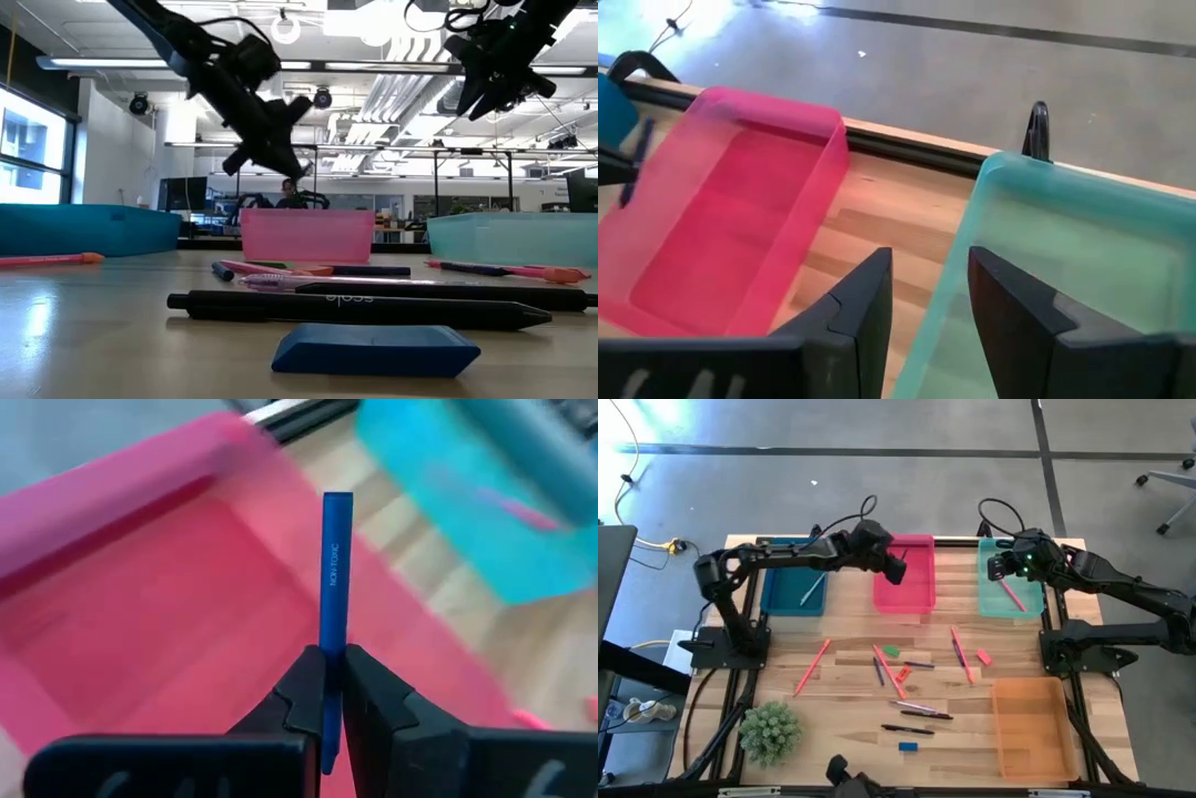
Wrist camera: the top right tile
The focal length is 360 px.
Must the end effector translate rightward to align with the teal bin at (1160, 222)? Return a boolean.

true

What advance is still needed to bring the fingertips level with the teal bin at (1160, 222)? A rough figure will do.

20 cm

